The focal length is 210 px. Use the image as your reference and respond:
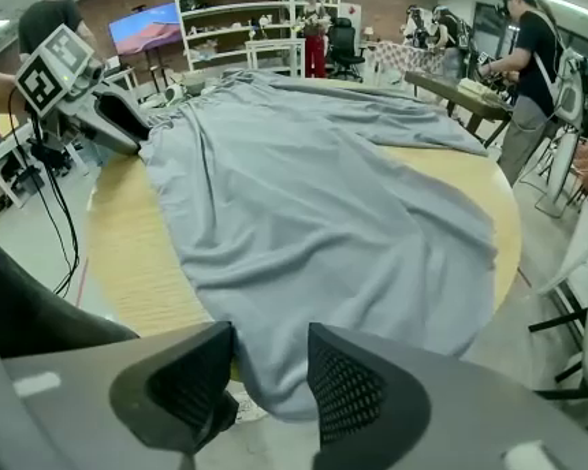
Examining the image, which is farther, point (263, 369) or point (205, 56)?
point (205, 56)

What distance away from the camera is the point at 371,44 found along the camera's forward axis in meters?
3.642

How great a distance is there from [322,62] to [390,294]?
3.830 metres

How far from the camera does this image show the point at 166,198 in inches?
6.67

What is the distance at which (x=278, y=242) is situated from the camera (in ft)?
0.454

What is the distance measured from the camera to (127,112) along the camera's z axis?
0.222 m

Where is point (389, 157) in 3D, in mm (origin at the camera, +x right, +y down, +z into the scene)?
(103, -82, 207)

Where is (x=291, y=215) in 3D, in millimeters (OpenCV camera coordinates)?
(-1, -15, 154)

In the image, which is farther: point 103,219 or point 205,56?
point 205,56

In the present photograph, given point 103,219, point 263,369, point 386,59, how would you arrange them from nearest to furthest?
point 263,369 < point 103,219 < point 386,59

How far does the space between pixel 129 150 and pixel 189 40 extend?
4308 millimetres

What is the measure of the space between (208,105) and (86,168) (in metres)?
2.418

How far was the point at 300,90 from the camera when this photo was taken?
367 mm

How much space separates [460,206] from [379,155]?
0.095 m

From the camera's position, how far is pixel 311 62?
2.690 metres

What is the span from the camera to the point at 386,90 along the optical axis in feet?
1.164

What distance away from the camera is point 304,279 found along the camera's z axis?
123mm

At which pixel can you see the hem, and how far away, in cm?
(272, 354), 9.7 cm
